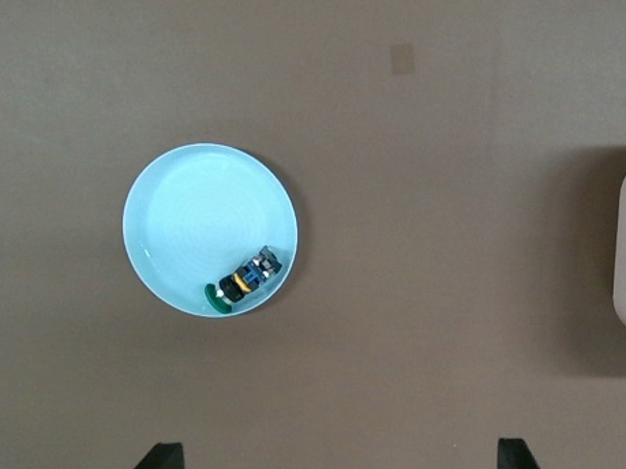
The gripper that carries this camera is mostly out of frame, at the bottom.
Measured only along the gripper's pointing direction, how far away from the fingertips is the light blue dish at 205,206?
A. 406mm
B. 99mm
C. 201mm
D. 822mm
A. 406mm

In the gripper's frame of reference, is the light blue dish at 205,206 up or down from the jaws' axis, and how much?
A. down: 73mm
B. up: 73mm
B. up: 73mm

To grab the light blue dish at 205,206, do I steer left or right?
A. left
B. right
A. left

